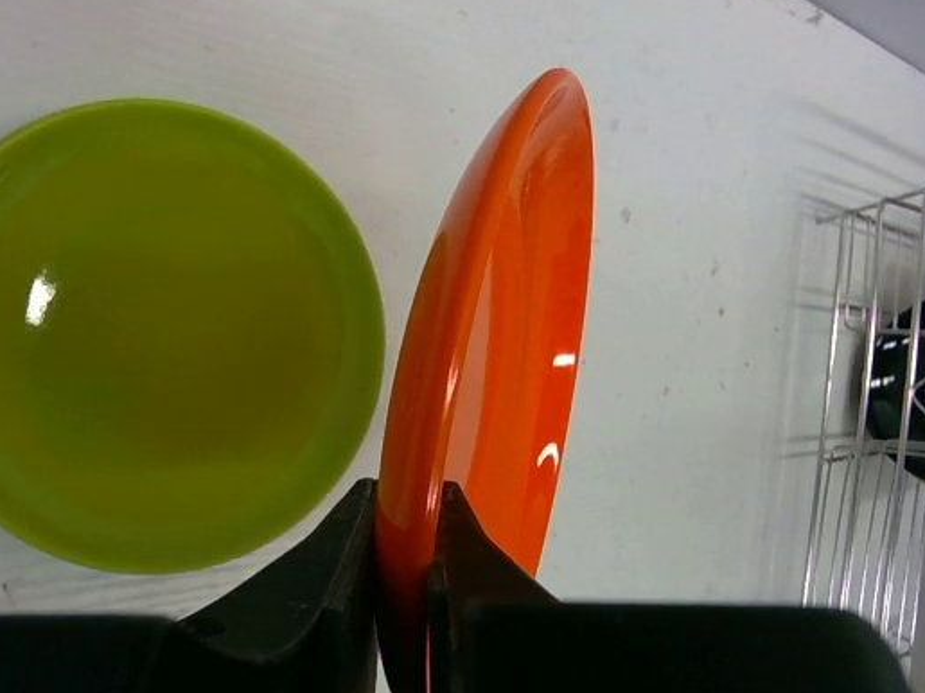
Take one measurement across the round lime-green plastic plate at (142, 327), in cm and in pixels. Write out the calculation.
True size ≈ 14.5 cm
Edges: (141, 99), (141, 573)
Size in pixels = 573 − 99 = 474 px
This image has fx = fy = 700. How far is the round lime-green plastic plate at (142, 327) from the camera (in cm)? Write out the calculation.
Distance = focal length × true size ÷ size in pixels = 700 × 14.5 ÷ 474 = 21.4 cm
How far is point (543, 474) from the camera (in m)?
0.233
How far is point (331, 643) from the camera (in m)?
0.069
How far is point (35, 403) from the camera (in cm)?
20.5
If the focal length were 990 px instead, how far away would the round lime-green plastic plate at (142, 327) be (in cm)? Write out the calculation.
Distance = focal length × true size ÷ size in pixels = 990 × 14.5 ÷ 474 = 30.3 cm
